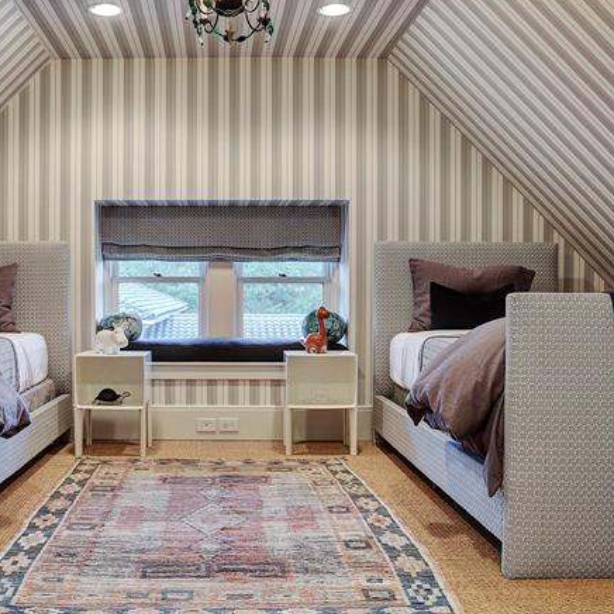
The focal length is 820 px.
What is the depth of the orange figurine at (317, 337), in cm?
439.1
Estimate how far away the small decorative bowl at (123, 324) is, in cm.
478.5
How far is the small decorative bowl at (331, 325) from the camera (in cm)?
470.1
